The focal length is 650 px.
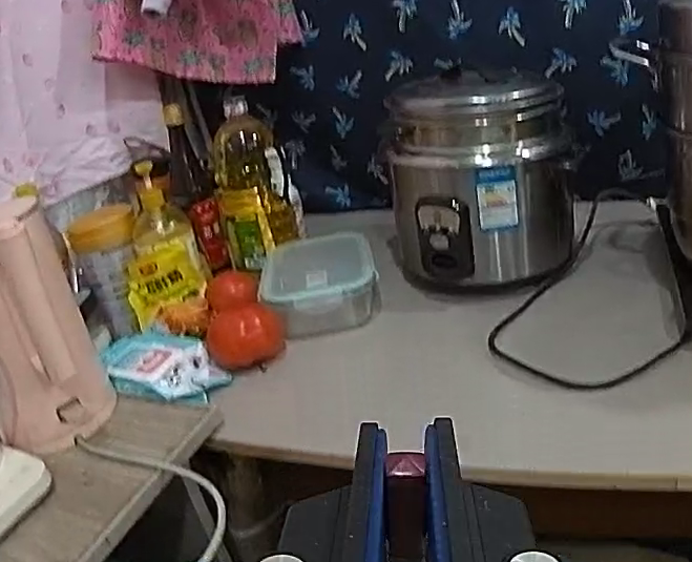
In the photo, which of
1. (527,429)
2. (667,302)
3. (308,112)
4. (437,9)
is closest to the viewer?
(527,429)

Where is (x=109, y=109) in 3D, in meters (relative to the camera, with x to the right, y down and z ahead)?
(-0.394, -0.280, 1.003)

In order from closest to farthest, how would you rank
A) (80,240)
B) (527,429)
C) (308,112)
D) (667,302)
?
(527,429)
(667,302)
(80,240)
(308,112)

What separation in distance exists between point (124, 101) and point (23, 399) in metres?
0.594

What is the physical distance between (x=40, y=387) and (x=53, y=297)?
0.333ft

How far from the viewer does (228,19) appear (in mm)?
1002

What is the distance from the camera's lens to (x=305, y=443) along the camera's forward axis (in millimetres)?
618

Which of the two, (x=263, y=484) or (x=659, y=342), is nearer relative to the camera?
(x=659, y=342)

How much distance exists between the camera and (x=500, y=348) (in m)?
0.706

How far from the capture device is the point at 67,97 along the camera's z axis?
0.948 meters

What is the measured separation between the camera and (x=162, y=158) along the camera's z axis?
106.0cm

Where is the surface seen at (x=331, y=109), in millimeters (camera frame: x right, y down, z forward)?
(-29, -302, 1128)

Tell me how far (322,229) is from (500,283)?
44.7 cm

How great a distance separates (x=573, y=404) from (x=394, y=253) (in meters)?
0.485

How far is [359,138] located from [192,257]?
426 millimetres

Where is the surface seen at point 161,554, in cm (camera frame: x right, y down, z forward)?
(-23.0, 32.9, 72.2)

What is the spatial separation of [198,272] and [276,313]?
0.497ft

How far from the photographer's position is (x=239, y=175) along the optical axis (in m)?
0.934

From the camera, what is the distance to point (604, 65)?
0.897 metres

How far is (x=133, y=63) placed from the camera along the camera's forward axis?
1.008 metres

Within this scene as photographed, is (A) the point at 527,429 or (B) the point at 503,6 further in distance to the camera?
(B) the point at 503,6

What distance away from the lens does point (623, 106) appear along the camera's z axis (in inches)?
36.66

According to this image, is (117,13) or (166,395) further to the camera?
(117,13)
